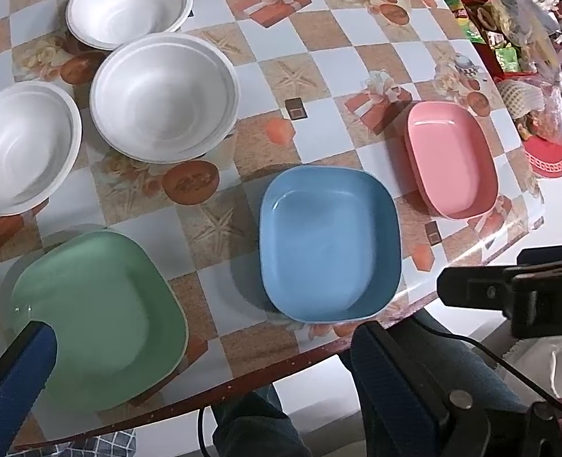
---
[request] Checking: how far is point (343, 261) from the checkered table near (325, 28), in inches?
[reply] 11
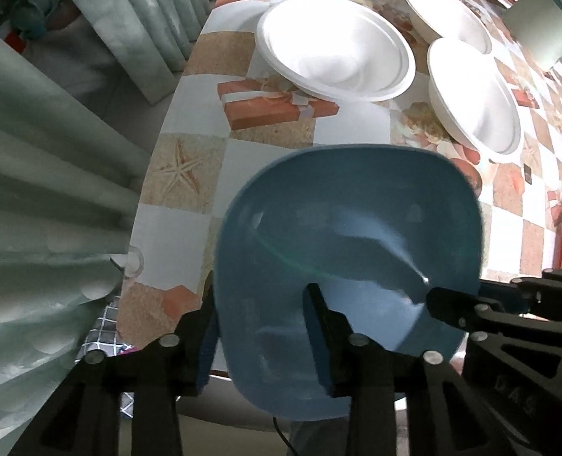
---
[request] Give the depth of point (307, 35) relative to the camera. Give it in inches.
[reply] 8
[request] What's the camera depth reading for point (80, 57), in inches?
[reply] 32
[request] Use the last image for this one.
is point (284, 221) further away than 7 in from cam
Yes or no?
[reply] no
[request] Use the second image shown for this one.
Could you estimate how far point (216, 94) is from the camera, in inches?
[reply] 9
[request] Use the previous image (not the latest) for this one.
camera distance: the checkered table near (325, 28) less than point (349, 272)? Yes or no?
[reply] no
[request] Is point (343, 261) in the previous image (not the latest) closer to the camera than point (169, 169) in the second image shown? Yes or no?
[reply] no
